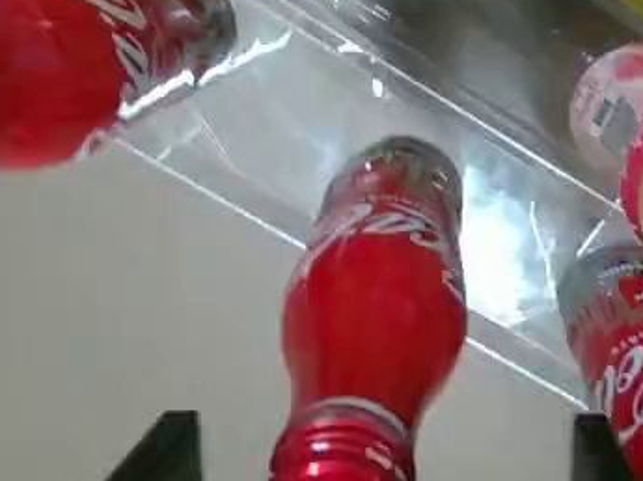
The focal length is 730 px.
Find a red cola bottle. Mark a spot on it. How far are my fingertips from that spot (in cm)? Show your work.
Where the fingertips would meet: pixel (389, 431), depth: about 15.6 cm
Red cola bottle: pixel (377, 299), depth: about 17.5 cm
Forward = object depth - fingertip depth = 17.5 - 15.6 = 1.9 cm
Right of the fingertips: about -0.4 cm
Down from the fingertips: about -2.6 cm
Distance = sqrt(forward^2 + right^2 + down^2) = sqrt(1.9^2 + (-0.4)^2 + (-2.6)^2) = 3.2 cm
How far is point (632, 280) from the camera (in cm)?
27.5
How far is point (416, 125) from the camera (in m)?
0.300
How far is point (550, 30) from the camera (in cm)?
42.9
